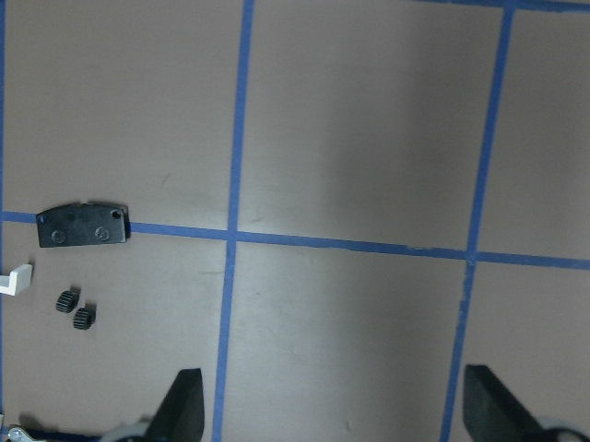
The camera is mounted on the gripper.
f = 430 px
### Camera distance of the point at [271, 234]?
Looks like 43.9 centimeters.

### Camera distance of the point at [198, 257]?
Looks like 44.4 centimeters.

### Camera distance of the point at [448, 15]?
Looks like 40.8 centimeters.

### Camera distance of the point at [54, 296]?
Looks like 45.3 centimeters.

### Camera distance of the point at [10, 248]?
Looks like 44.8 centimeters.

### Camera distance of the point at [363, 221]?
Looks like 43.5 centimeters.

